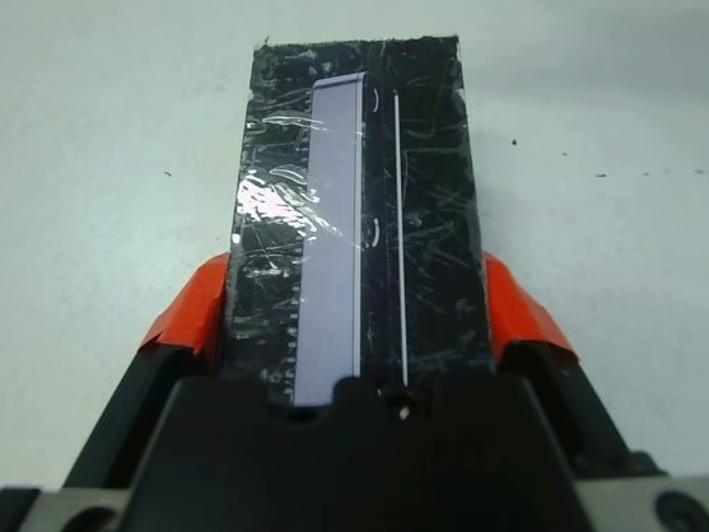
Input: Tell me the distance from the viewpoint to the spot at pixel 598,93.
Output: Looking through the camera, the spot at pixel 598,93 is about 17 cm away.
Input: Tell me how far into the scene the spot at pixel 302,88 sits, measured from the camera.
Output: The distance between the lens and the spot at pixel 302,88 is 12 cm.
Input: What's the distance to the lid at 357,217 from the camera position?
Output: The camera depth at the lid at 357,217 is 10 cm.
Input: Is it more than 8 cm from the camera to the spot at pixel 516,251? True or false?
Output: True
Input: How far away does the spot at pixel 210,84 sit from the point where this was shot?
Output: In camera coordinates, the spot at pixel 210,84 has a depth of 17 cm.
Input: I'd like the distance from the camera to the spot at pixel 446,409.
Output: The spot at pixel 446,409 appears at a camera distance of 5 cm.
